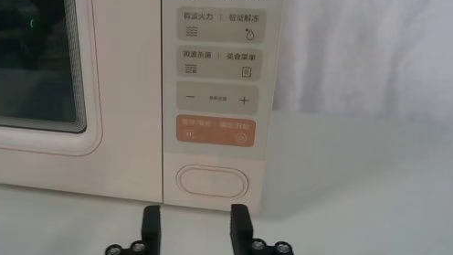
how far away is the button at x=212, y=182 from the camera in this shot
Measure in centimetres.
Roughly 28.9 centimetres.
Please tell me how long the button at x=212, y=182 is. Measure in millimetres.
Roughly 58 millimetres.
